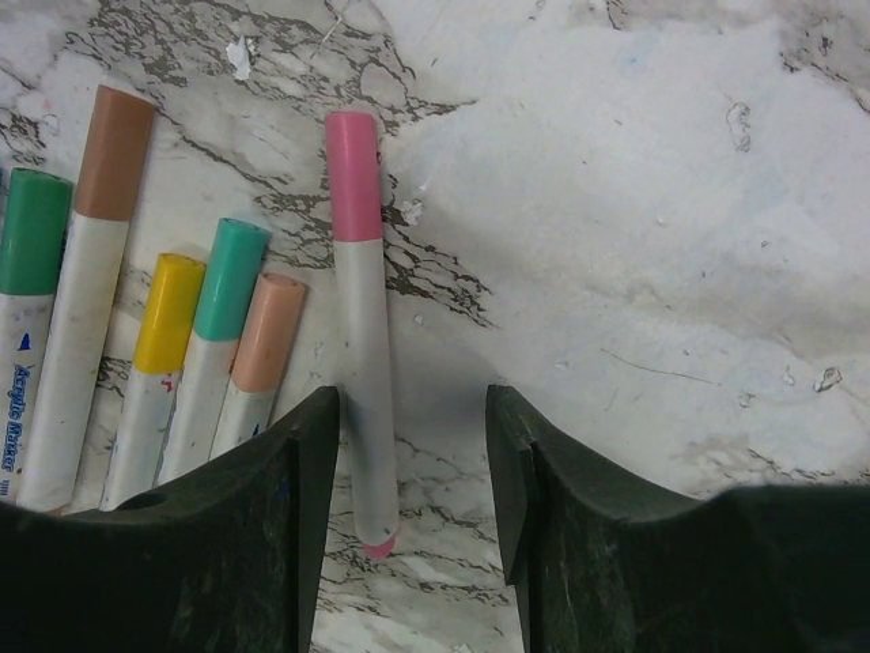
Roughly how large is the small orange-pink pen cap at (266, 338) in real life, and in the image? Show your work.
Physical span ≈ 3.2 cm
Endpoints: (252, 392), (284, 276)
Apparent span = √((284 - 252)² + (392 - 276)²) = 120 px
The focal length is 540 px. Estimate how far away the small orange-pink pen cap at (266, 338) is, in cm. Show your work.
Distance from the camera = focal length × physical span / apparent span = 540 × 3.2 / 120 = 14.4 cm
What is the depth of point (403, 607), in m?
0.173
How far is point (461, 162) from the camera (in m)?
0.138
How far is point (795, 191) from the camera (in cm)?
14.2
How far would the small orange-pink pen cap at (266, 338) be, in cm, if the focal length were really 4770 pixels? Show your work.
Distance from the camera = focal length × physical span / apparent span = 4770 × 3.2 / 120 = 127.2 cm
